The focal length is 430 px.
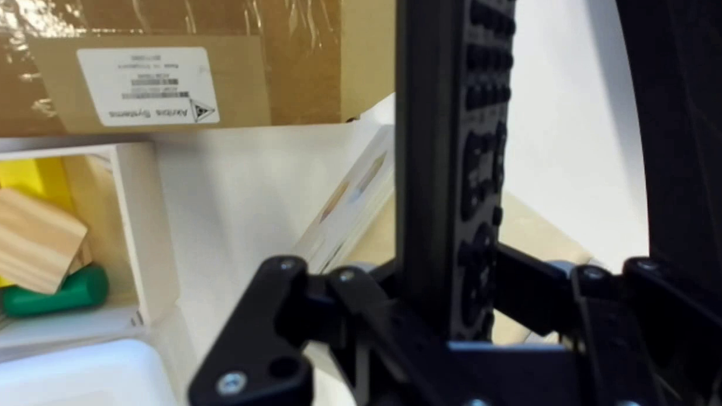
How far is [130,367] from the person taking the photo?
0.245m

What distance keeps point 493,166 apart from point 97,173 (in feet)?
1.084

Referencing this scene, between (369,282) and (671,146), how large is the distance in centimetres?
38.2

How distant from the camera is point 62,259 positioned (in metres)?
0.309

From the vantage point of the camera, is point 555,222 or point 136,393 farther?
point 555,222

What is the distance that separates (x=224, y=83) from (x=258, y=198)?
109mm

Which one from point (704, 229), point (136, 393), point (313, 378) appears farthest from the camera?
point (704, 229)

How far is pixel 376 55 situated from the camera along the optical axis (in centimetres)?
28.9

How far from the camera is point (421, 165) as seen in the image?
0.099 m

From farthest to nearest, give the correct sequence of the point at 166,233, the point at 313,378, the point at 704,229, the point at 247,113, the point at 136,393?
the point at 704,229 → the point at 166,233 → the point at 247,113 → the point at 136,393 → the point at 313,378

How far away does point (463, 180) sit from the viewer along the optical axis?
100 millimetres

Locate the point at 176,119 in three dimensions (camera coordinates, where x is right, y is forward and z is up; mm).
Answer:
(-124, 291, 56)

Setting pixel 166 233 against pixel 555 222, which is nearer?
pixel 166 233

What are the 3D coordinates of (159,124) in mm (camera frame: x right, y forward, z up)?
(-135, 291, 53)

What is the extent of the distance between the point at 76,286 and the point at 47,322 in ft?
0.114

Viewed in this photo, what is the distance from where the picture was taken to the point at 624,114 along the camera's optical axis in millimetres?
373

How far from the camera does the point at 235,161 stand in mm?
353

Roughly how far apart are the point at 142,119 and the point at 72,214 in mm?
91

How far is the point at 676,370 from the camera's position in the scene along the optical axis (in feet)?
0.339

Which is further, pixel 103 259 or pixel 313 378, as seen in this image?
pixel 103 259

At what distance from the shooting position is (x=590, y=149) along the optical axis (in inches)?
14.85

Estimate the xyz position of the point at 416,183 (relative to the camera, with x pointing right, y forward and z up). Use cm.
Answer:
(1.3, 10.1, 0.5)

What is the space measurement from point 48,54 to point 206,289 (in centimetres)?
20.5
